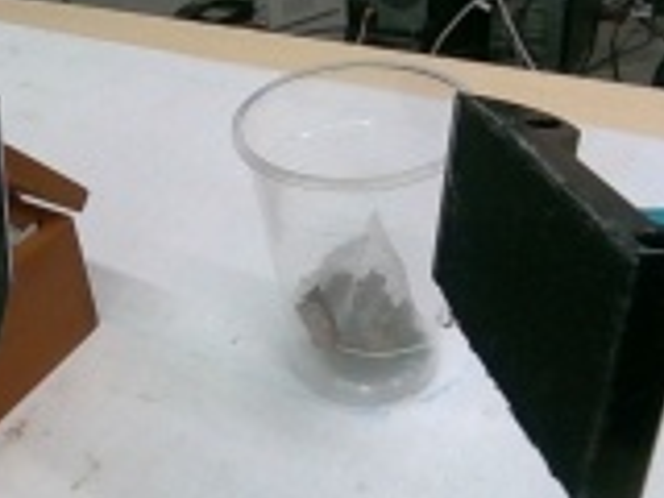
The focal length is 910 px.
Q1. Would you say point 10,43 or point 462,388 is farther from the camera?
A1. point 10,43

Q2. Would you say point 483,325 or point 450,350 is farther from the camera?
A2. point 450,350

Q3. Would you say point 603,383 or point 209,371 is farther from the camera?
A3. point 209,371

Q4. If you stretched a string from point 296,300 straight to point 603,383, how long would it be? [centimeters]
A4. 20.0

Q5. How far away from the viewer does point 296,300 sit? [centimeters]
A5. 28.3

